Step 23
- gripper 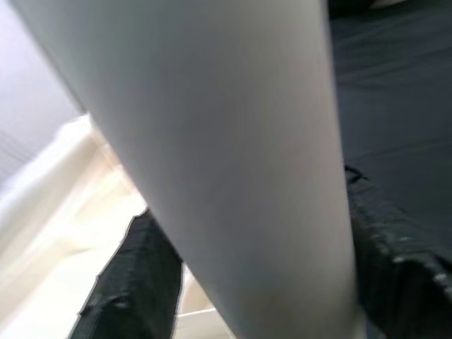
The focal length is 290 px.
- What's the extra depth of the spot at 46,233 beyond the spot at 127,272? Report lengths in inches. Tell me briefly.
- by 9.6 inches
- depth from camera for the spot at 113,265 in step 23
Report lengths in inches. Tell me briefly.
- 2.5 inches or so.
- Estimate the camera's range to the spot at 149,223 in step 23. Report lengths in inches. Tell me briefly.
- Looks like 2.9 inches.
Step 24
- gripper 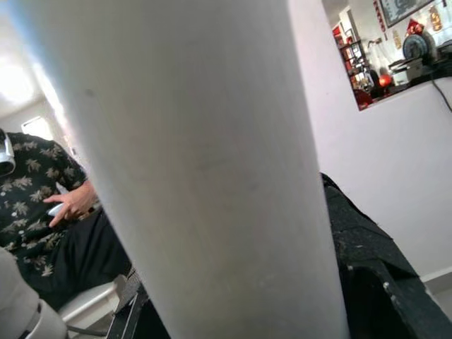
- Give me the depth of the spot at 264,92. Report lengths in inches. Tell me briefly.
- 1.9 inches or so.
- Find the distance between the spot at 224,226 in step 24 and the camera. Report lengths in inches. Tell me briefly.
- About 2.2 inches.
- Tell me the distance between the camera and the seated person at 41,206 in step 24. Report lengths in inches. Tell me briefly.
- It's 38.4 inches away.
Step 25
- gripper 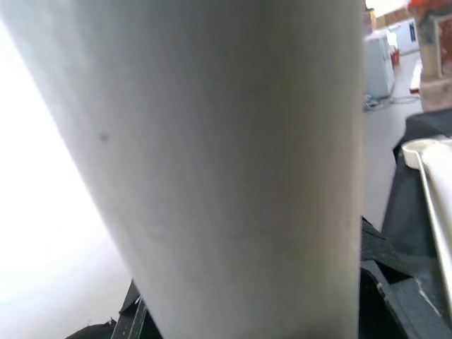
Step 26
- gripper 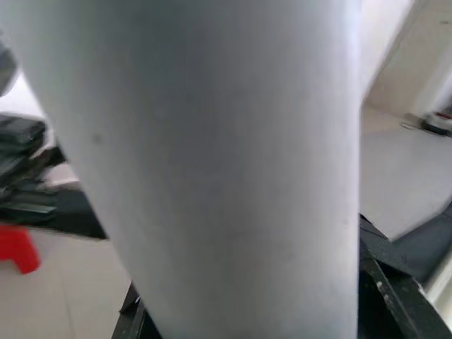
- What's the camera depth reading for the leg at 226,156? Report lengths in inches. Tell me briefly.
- It's 1.8 inches away.
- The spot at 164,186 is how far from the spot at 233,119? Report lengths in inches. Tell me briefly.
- Roughly 0.6 inches.
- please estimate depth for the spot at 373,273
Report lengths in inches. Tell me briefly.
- 2.4 inches or so.
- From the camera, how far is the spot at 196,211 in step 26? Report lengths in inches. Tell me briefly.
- About 1.9 inches from the camera.
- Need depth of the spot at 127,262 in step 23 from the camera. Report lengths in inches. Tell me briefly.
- It's 2.5 inches away.
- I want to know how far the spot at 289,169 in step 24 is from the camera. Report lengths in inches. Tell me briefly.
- Its depth is about 2.1 inches.
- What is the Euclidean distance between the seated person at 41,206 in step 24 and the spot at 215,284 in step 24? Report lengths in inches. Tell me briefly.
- Around 44.1 inches, point to point.
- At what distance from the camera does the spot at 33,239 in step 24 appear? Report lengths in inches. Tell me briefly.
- 36.8 inches, roughly.
